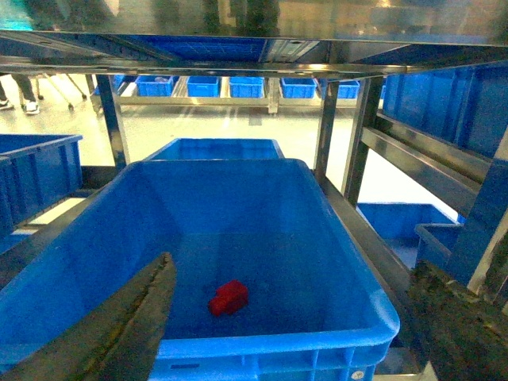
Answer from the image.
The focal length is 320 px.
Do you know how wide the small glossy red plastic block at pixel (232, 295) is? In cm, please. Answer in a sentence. The real-world width of the small glossy red plastic block at pixel (232, 295) is close to 4.1 cm.
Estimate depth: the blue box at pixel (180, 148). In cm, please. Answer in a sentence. The distance between the lens and the blue box at pixel (180, 148) is 101.9 cm.
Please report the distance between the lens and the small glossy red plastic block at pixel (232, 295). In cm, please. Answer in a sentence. Along the camera's viewing axis, the small glossy red plastic block at pixel (232, 295) is 45.6 cm out.
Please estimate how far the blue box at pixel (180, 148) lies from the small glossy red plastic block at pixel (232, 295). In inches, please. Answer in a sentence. The actual distance between the blue box at pixel (180, 148) and the small glossy red plastic block at pixel (232, 295) is close to 26.4 in.
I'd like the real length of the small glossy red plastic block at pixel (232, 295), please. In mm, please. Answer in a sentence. At full length, the small glossy red plastic block at pixel (232, 295) measures close to 60 mm.
